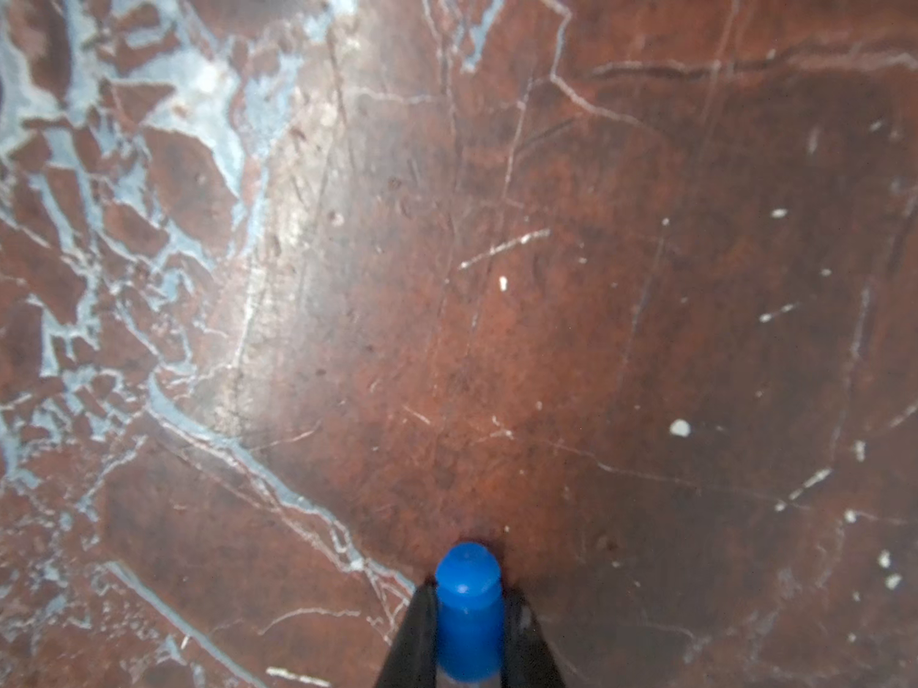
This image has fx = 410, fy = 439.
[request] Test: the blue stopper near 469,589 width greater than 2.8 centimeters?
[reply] No.
